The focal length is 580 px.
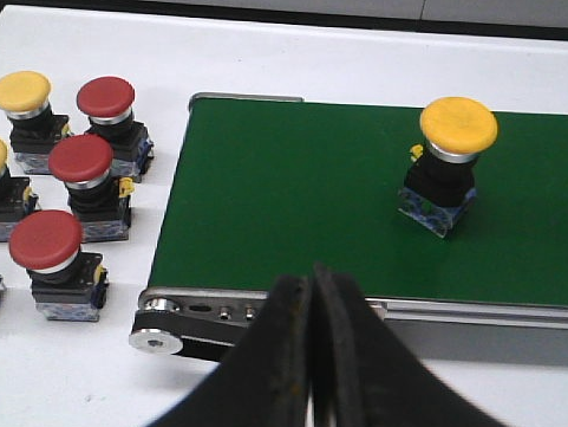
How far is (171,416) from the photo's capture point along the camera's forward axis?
6.9 cm

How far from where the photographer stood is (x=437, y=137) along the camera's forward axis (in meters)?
0.282

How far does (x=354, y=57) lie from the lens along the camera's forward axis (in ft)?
1.756

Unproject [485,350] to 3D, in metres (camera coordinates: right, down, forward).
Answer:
(0.126, 0.085, 0.364)

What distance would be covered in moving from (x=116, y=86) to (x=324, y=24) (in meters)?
0.253

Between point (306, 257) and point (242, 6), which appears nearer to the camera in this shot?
point (306, 257)

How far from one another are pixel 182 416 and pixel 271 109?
0.340m

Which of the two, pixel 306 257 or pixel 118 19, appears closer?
pixel 306 257

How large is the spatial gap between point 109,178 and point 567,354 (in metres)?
0.309

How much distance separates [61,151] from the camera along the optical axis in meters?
0.363

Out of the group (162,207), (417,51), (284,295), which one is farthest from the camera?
(417,51)

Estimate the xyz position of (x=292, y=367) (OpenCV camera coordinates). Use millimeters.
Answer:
(1, 21, 81)

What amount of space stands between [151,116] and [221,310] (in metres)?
0.231

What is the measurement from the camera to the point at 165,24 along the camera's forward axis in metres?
0.563

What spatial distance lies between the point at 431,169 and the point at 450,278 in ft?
0.200

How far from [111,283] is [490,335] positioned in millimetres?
249

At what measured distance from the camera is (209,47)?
1.775 feet

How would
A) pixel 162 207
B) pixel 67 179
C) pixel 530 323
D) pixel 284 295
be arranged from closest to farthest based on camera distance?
pixel 284 295
pixel 530 323
pixel 67 179
pixel 162 207

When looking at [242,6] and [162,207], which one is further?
[242,6]

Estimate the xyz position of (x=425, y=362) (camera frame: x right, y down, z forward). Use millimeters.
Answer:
(87, 91, 360)

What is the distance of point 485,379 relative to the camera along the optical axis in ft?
1.159

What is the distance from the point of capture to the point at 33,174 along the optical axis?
450 millimetres

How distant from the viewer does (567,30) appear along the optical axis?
0.551m
